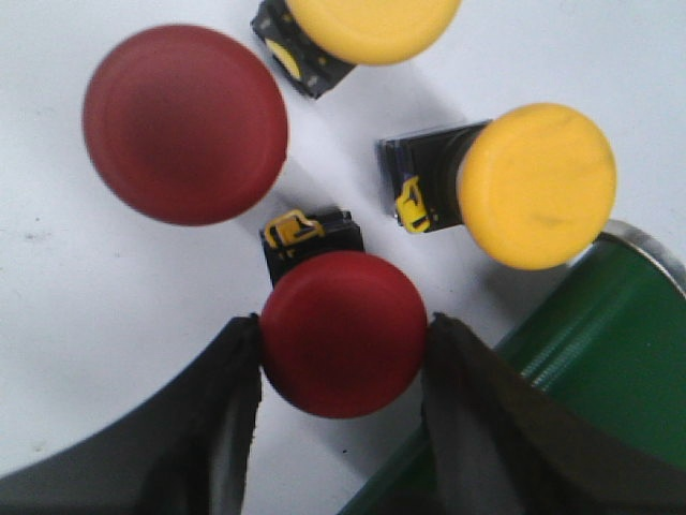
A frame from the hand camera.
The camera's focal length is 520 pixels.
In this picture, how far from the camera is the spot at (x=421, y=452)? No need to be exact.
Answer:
about 5 inches
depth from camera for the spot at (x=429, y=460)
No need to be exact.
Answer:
about 5 inches
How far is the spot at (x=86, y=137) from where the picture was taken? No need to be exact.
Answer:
about 4 inches
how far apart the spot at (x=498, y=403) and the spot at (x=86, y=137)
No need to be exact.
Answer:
about 3 inches
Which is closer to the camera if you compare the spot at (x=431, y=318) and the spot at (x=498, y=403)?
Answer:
the spot at (x=498, y=403)
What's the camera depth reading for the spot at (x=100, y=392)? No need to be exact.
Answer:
about 7 inches
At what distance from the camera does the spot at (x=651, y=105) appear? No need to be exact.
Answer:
about 8 inches
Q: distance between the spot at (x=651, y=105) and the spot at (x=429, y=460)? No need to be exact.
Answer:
about 6 inches
